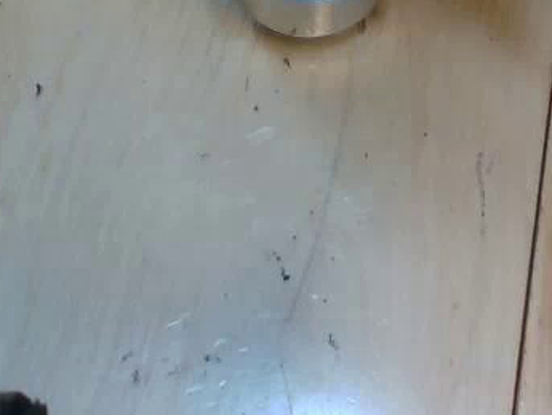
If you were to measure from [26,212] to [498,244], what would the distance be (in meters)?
0.155

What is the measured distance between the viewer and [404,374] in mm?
306

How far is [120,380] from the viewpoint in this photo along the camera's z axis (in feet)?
0.990

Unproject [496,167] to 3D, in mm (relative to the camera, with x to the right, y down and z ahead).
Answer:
(76, -14, 333)

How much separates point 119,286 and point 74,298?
0.014 m

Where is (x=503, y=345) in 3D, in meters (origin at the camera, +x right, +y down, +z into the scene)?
(0.074, 0.045, 0.311)

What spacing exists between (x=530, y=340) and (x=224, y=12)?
0.511 ft

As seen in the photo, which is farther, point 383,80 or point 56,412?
point 383,80

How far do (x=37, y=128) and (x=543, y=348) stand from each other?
18.2cm

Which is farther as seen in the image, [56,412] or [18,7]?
[18,7]

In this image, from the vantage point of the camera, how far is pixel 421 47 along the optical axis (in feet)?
1.142

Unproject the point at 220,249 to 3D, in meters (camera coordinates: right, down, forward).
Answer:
(-0.018, 0.014, 0.318)

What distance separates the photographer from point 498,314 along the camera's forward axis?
12.37 inches

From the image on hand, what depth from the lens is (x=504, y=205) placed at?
0.328 metres

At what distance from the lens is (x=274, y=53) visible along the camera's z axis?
0.344m

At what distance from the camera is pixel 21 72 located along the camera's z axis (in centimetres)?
33.7

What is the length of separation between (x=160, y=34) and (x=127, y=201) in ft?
0.206

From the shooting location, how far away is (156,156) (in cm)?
32.8

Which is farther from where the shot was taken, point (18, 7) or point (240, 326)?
point (18, 7)

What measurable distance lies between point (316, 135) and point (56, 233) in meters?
0.092

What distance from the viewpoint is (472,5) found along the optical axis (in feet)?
1.165
